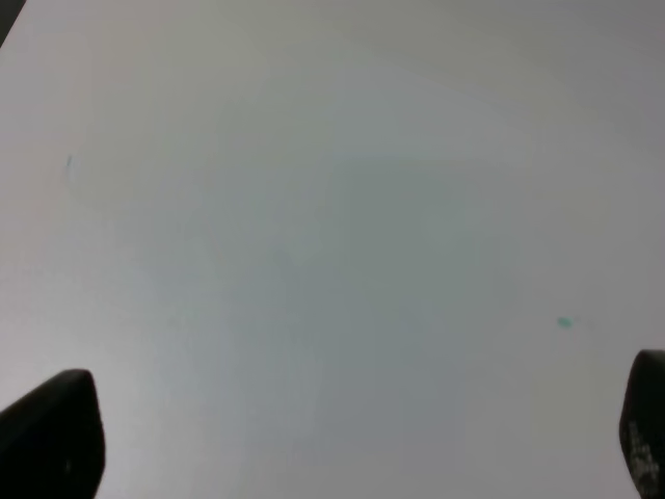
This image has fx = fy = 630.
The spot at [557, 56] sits 0.534 meters from the camera.
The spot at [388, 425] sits 0.356 meters from the camera.
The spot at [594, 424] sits 0.371 meters from the camera.
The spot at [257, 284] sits 0.392 meters from the camera.
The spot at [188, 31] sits 0.499 meters from the camera.
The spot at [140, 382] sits 0.352 meters from the camera.
